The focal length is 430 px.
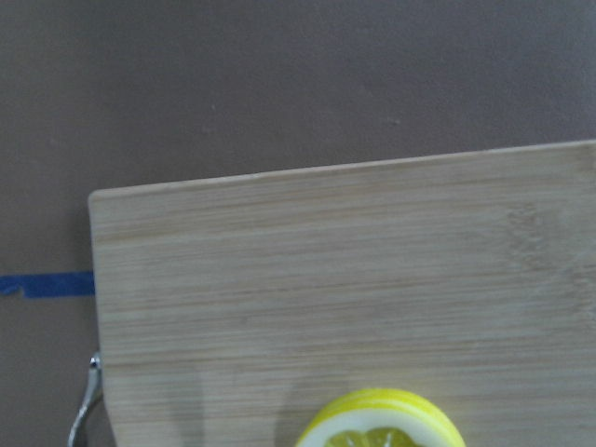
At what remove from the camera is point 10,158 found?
0.184 m

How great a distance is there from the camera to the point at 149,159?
179 millimetres

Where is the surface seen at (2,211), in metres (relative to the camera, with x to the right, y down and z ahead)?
(-0.128, -0.004, 0.185)

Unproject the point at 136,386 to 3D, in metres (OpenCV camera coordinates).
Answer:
(-0.061, 0.062, 0.162)

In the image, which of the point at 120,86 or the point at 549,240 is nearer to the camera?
the point at 549,240

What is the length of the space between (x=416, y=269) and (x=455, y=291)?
1.5 cm

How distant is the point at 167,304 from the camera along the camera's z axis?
161mm

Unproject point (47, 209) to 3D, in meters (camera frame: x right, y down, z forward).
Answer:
(-0.107, -0.006, 0.183)

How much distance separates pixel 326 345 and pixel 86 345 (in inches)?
4.09

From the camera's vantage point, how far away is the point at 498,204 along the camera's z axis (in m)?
0.150

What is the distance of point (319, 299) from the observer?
156 millimetres

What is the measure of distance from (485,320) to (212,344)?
0.323 ft

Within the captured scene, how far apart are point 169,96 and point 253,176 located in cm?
5.5

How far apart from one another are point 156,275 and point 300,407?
0.236 feet

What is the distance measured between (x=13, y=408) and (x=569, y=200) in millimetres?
238

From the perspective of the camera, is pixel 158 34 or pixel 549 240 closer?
pixel 549 240

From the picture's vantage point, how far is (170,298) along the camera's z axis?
0.161 meters

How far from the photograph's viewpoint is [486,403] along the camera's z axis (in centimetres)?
15.2

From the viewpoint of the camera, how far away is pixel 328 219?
0.510ft

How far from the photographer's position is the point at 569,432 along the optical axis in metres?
0.149
